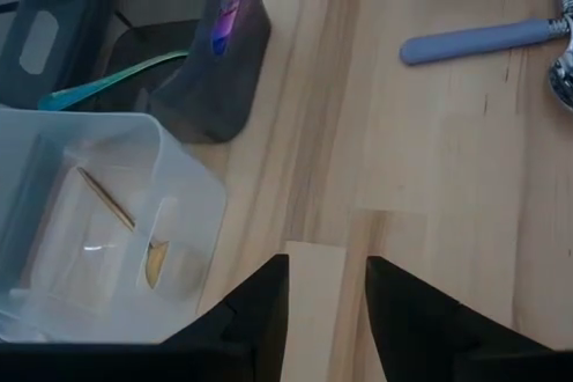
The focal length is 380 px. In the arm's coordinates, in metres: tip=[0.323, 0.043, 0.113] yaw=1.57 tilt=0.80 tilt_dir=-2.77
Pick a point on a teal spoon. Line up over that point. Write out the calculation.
Teal spoon: pixel (59, 100)
Going straight down, the gripper lands at: (392, 319)
Offset right in the image ≈ -0.250 m
Offset up in the image ≈ 0.183 m
Image right, in the arm's axes = (cos(yaw), sin(yaw)) = (cos(1.57), sin(1.57)) = (0.001, 1.000)
Image up, in the arm's axes = (-sin(yaw), cos(yaw)) = (-1.000, 0.001)
Move = offset right · image right + offset up · image up = -0.250 · (0.001, 1.000) + 0.183 · (-1.000, 0.001) = (-0.183, -0.250) m
Target = tip + move = (0.323, 0.043) + (-0.183, -0.250) = (0.140, -0.207) m
Length of the move = √((-0.183)² + (-0.250)²) = 0.310 m
Already lined up (within 0.02 m)? 0.310 ≥ 0.02, so no
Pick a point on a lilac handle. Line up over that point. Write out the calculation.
Lilac handle: pixel (439, 46)
Going straight down, the gripper lands at: (392, 319)
Offset right in the image ≈ 0.049 m
Offset up in the image ≈ 0.166 m
Image right, in the arm's axes = (cos(yaw), sin(yaw)) = (cos(1.57), sin(1.57)) = (0.001, 1.000)
Image up, in the arm's axes = (-sin(yaw), cos(yaw)) = (-1.000, 0.001)
Move = offset right · image right + offset up · image up = 0.049 · (0.001, 1.000) + 0.166 · (-1.000, 0.001) = (-0.166, 0.049) m
Target = tip + move = (0.323, 0.043) + (-0.166, 0.049) = (0.157, 0.092) m
Length of the move = √((-0.166)² + 0.049²) = 0.173 m
Already lined up (within 0.02 m)? 0.173 ≥ 0.02, so no
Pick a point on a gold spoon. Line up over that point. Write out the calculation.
Gold spoon: pixel (156, 248)
Going straight down, the gripper lands at: (392, 319)
Offset right in the image ≈ -0.122 m
Offset up in the image ≈ 0.039 m
Image right, in the arm's axes = (cos(yaw), sin(yaw)) = (cos(1.57), sin(1.57)) = (0.001, 1.000)
Image up, in the arm's axes = (-sin(yaw), cos(yaw)) = (-1.000, 0.001)
Move = offset right · image right + offset up · image up = -0.122 · (0.001, 1.000) + 0.039 · (-1.000, 0.001) = (-0.039, -0.122) m
Target = tip + move = (0.323, 0.043) + (-0.039, -0.122) = (0.284, -0.079) m
Length of the move = √((-0.039)² + (-0.122)²) = 0.128 m
Already lined up (within 0.02 m)? 0.128 ≥ 0.02, so no
